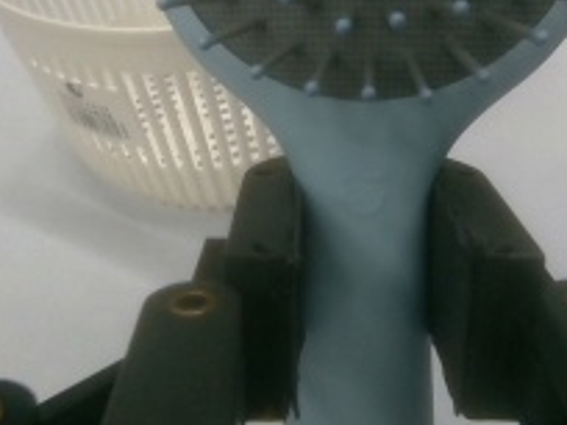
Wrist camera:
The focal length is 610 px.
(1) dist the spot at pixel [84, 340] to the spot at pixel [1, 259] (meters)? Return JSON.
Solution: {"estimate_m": 0.063}
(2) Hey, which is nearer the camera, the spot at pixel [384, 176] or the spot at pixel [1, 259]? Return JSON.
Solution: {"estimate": "spot at pixel [384, 176]"}
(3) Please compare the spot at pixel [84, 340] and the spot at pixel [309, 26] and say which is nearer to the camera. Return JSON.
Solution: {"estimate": "spot at pixel [309, 26]"}
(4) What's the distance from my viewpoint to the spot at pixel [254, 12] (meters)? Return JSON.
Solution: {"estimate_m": 0.082}
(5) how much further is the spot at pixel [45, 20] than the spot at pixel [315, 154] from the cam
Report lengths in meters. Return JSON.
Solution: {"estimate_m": 0.116}
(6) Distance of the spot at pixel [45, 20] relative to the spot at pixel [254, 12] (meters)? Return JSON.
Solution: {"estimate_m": 0.148}
